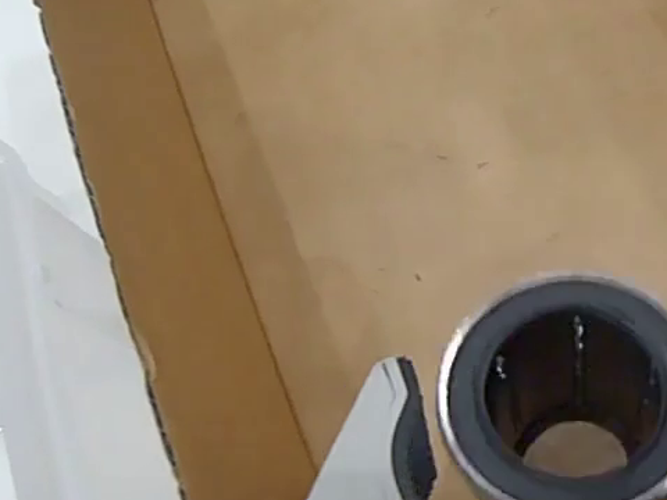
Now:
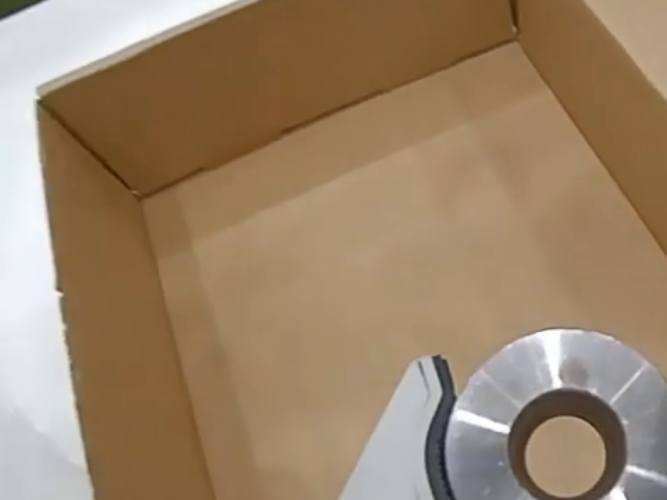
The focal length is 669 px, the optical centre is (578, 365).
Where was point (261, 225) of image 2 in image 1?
out of view
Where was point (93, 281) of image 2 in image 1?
[81, 3]
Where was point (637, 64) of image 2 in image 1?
out of view
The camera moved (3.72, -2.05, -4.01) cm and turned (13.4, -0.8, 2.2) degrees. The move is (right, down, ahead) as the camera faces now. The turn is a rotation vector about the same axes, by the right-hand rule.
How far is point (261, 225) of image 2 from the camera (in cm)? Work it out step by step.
Same point in image 1: out of view, so can't triangulate
Depth by eye ≈ 30.1 cm
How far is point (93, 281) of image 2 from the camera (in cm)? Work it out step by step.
Same point in image 1: (81, 3)
Lens distortion: too large to triangulate
Depth by eye ≈ 23.8 cm
